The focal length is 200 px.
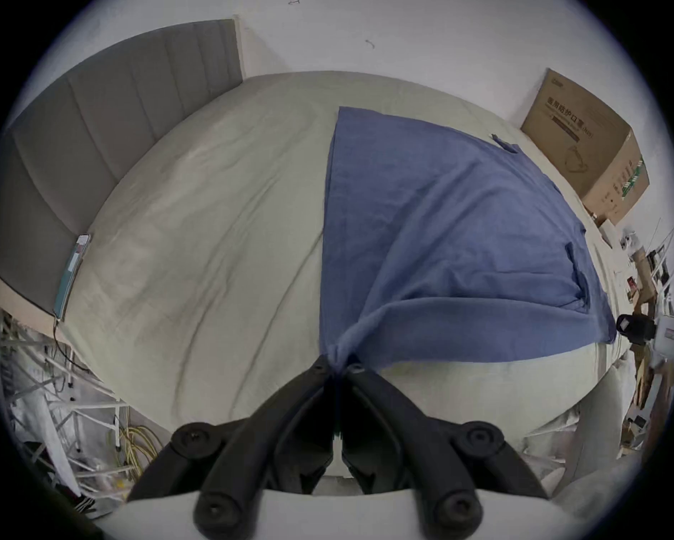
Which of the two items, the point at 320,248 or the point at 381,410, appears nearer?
the point at 381,410

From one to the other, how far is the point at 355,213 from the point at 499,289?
0.170m

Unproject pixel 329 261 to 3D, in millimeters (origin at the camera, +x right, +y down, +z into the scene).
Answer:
(-7, -7, 174)

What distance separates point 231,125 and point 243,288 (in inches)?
14.67

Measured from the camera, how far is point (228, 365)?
0.128 metres

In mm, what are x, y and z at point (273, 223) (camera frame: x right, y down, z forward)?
(-62, -45, 189)

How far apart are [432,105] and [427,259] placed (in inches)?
23.35

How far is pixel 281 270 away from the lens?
167mm

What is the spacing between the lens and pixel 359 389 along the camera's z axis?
75 millimetres

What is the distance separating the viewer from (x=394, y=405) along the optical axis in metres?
0.063

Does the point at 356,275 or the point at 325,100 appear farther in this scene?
the point at 325,100

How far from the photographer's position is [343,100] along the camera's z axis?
1.239 ft

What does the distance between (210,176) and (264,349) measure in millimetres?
242

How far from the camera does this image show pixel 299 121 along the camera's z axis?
0.995 ft

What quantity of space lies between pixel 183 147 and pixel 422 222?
44.9cm

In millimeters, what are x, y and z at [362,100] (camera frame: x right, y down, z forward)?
(63, -421, 388)

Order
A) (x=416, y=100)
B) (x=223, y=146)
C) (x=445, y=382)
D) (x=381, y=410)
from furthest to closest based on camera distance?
1. (x=416, y=100)
2. (x=223, y=146)
3. (x=445, y=382)
4. (x=381, y=410)

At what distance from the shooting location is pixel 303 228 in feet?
0.616

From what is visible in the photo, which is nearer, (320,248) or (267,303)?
(267,303)

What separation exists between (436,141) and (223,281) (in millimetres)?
404

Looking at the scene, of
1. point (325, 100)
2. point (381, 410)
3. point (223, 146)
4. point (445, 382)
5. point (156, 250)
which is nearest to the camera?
point (381, 410)

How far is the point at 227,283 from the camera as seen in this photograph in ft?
0.519

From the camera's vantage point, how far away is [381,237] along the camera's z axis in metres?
0.188
